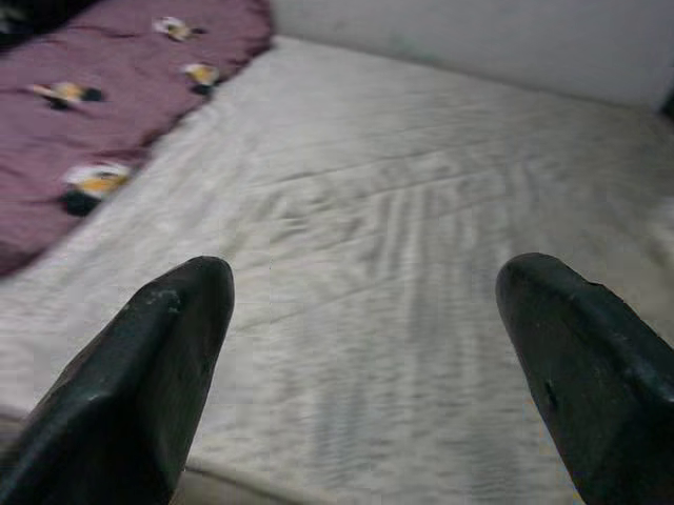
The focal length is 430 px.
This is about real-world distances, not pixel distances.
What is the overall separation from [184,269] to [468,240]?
67.7 centimetres

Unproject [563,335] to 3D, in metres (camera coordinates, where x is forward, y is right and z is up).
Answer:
(0.073, 0.039, -0.014)

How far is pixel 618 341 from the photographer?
0.063 meters

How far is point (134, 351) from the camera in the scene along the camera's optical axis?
0.197 feet

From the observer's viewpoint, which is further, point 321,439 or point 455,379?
point 455,379

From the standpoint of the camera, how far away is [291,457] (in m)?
0.418

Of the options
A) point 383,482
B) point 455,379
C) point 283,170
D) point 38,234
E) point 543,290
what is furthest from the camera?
point 283,170

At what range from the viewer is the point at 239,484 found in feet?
1.304

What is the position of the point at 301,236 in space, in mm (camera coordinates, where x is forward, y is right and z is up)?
(669, -56, 25)

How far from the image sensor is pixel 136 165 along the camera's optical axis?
74.4 centimetres

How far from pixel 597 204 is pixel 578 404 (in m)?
0.946

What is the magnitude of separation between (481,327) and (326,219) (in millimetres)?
294

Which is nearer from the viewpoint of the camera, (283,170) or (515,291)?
(515,291)

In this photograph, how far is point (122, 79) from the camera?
0.954m

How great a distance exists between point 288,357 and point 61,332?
0.848ft

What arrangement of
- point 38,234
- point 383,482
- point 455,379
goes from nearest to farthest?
point 383,482
point 455,379
point 38,234

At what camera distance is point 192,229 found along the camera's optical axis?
2.123 ft

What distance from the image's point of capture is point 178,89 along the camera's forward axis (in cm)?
95.9

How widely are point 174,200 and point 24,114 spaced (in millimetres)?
386

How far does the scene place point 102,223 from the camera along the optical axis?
63.3 centimetres

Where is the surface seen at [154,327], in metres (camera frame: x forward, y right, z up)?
(0.065, -0.028, -0.011)

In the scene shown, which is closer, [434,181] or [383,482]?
[383,482]

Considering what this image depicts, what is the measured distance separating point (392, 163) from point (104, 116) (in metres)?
0.569
